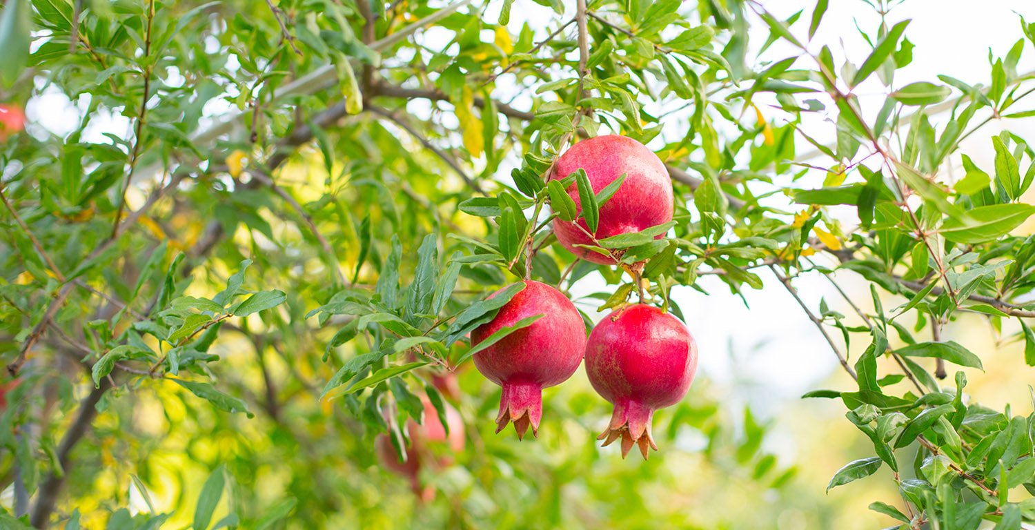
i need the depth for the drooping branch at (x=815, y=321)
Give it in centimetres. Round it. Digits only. 69
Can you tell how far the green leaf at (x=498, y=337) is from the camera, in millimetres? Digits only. 564
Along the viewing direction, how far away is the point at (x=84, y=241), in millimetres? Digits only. 907
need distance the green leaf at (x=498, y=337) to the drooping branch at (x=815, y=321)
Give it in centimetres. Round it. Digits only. 26
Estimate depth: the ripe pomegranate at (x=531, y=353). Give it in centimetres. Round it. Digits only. 59
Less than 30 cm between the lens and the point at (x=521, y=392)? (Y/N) N
